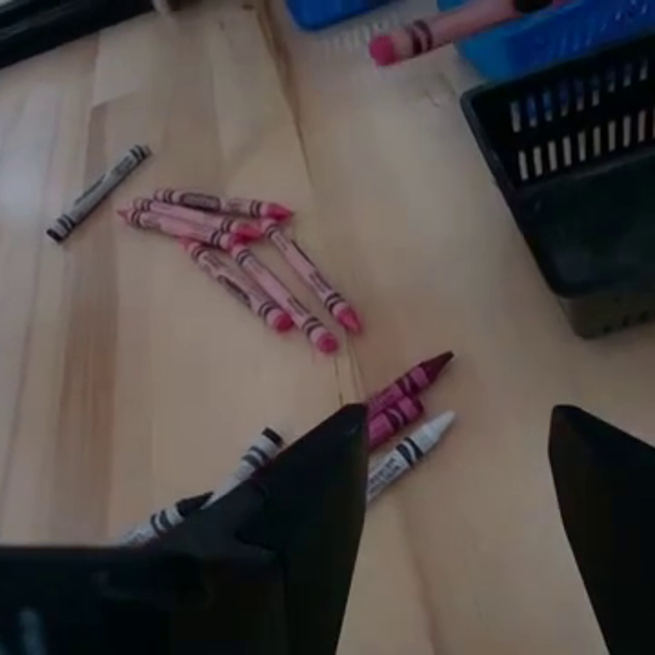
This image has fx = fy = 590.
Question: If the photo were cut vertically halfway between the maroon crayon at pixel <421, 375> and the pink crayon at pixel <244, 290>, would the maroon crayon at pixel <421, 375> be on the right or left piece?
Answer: right

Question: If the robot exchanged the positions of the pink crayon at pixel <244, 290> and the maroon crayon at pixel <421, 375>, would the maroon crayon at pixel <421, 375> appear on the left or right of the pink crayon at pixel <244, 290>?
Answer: left

